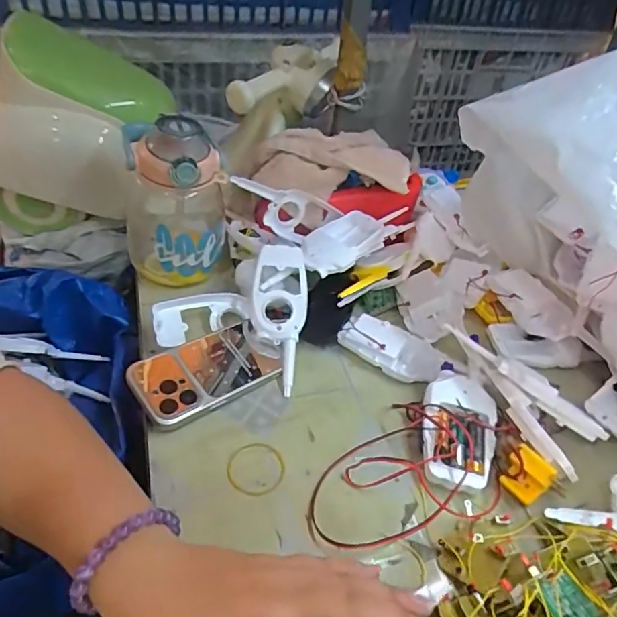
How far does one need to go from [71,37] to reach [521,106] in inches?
25.54

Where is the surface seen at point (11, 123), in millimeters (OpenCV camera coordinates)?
(-380, -237, 640)

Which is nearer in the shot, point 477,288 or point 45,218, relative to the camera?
point 477,288

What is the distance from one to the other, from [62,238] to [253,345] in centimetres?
38.5

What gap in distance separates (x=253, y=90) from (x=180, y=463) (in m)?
0.438

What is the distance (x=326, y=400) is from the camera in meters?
0.487

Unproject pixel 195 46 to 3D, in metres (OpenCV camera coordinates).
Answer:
(-0.208, -0.481, 0.921)

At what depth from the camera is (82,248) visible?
2.349 feet

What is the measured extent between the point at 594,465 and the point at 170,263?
0.470 meters

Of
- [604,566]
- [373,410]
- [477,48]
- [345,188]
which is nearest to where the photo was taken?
[604,566]

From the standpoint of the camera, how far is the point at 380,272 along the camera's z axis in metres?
0.583

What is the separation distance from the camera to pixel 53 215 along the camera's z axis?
71.6cm

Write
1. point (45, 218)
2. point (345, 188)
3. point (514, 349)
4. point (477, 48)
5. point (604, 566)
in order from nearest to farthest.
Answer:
point (604, 566) → point (514, 349) → point (345, 188) → point (45, 218) → point (477, 48)

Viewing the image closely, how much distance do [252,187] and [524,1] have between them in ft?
3.361

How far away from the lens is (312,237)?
58.1 centimetres

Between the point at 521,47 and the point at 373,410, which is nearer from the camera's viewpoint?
the point at 373,410

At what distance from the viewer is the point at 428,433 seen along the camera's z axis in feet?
1.414

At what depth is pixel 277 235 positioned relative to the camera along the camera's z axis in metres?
0.609

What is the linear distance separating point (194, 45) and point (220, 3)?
3.66 inches

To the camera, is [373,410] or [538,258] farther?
[538,258]

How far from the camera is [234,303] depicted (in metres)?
0.551

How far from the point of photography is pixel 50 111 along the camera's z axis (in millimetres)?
621

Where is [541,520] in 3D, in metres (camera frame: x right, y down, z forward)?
(0.182, 0.165, 0.391)
